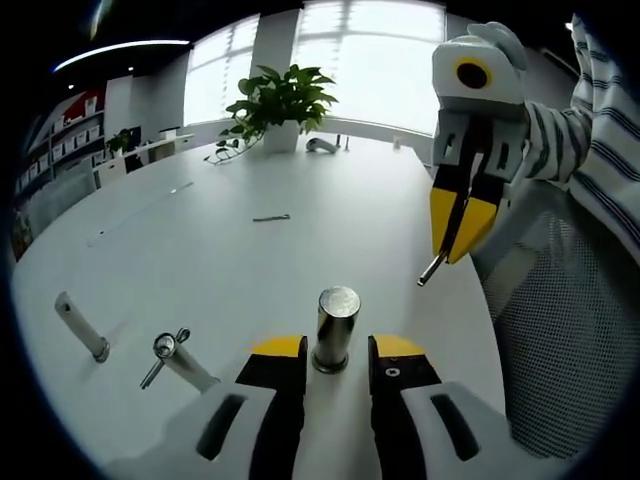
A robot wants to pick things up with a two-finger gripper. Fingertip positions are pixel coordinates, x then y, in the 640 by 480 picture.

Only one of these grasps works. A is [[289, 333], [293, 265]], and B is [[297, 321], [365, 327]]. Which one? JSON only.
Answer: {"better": "B", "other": "slips"}

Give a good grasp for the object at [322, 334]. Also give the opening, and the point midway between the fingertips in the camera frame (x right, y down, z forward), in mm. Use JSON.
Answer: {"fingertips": [[304, 333], [356, 334]], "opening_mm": 29, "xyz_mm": [-2, 50, 111]}

